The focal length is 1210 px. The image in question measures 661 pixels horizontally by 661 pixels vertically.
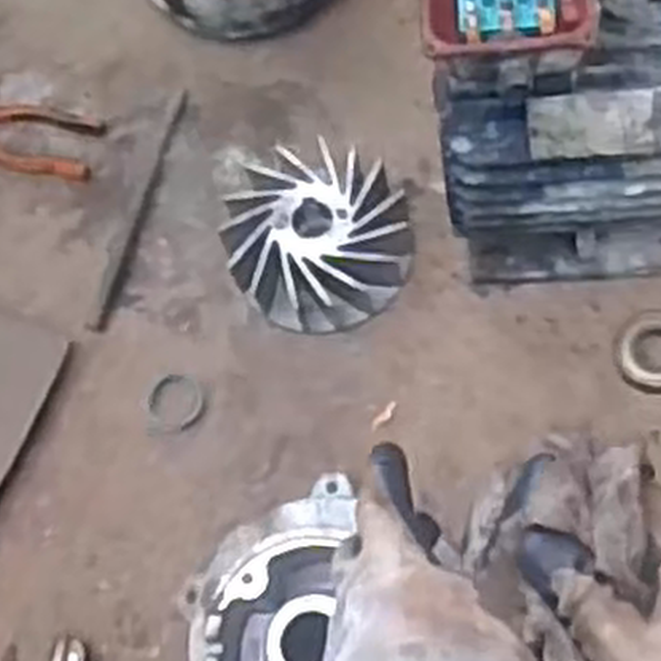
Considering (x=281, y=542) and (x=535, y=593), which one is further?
(x=281, y=542)

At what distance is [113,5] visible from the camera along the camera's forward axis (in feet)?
3.387

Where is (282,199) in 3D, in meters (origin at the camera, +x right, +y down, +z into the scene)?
(-0.035, -0.096, 0.891)

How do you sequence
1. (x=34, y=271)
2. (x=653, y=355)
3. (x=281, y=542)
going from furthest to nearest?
(x=34, y=271), (x=653, y=355), (x=281, y=542)

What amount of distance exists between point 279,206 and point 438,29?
0.202m

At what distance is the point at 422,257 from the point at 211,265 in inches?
6.44

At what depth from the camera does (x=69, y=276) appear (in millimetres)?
957

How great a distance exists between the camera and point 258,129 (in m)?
0.972

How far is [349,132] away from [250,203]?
10.9 cm

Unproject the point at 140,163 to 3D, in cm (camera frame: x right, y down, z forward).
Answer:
(-15.1, -13.4, 98.3)

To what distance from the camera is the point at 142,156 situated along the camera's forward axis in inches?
38.75

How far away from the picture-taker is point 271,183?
909mm

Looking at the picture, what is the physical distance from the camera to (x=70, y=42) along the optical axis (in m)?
1.033

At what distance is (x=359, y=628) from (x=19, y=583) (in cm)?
46.4

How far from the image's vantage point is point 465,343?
89.1 cm

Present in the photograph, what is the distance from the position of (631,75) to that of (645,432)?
253 mm

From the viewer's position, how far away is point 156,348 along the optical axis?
914 mm

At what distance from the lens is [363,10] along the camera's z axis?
39.86 inches

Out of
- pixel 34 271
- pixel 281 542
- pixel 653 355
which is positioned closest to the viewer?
pixel 281 542

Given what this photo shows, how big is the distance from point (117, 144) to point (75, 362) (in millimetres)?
187

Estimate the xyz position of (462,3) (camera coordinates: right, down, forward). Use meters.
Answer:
(0.082, -0.203, 0.742)
